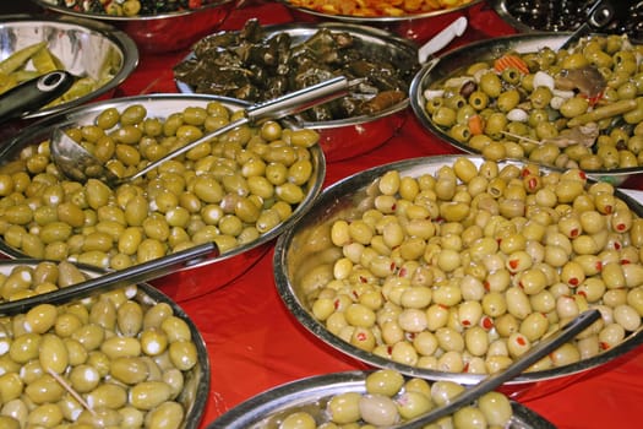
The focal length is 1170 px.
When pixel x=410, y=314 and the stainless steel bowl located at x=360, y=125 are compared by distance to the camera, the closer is pixel x=410, y=314.
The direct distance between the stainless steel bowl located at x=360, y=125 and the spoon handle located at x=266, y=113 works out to 0.12 meters.
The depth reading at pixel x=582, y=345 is 1.04 meters.
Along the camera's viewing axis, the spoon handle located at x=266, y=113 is 1.26 meters out.
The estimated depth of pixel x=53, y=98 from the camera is 1.31 meters.
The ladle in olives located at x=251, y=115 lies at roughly 1.26 meters from the camera.
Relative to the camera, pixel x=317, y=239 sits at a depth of 1.17 meters.
